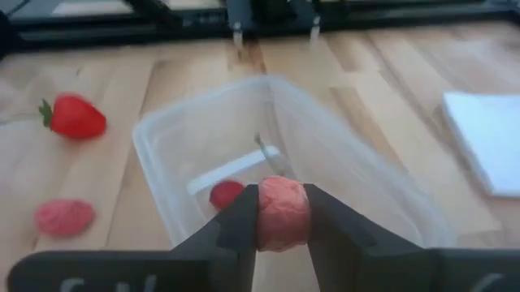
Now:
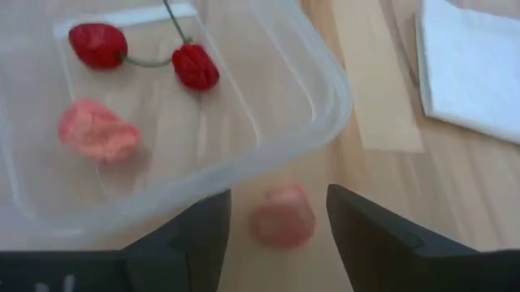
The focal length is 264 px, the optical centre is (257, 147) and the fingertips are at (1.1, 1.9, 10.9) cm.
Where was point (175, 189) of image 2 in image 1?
out of view
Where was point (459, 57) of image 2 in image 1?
[495, 138]
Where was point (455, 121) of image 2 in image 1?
[517, 195]
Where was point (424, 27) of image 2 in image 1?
[454, 117]
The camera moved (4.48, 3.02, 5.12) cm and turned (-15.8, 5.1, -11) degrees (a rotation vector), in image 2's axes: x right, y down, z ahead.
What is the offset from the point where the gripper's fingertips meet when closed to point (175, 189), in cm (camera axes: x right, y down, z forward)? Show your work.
Match in image 1: out of view, so can't triangulate
Depth by eye ≈ 12.1 cm
Right of the camera = (x - centre x) * depth / focal length = (175 - 257) * 12.1 / 264 = -3.8 cm
Down from the camera = (y - centre y) * depth / focal length = (189 - 147) * 12.1 / 264 = 1.9 cm
From the fingertips = (right, down, depth) - fingertips = (-3.8, 1.9, 12.1) - (1.1, 1.9, 10.9) = (-4.9, 0.0, 1.2) cm
Between the fingers? maybe
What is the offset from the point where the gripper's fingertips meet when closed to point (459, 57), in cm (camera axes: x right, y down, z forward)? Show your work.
Match in image 1: (495, 138)
Lens distortion: small
Corrected for the turn = (495, 138) rotated by (15.8, -5.1, 11) degrees = (465, 109)
Shift in y = 109 - 57 = 52 px
Pixels from centre = 109 - 147 = -38 px
Depth = (focal length * move down - pixels from centre * move ahead) / shift = (264 * 3.02 - (-38) * 5.12) / 52 = (797.28 - (-194.56)) / 52 = 991.84 / 52 = 19.1 cm
Right of the camera ≈ 14.8 cm
Down from the camera ≈ -6.6 cm
From the fingertips = (right, down, depth) - fingertips = (14.8, -6.6, 19.1) - (1.1, 1.9, 10.9) = (13.7, -8.5, 8.2) cm
Between the fingers? no
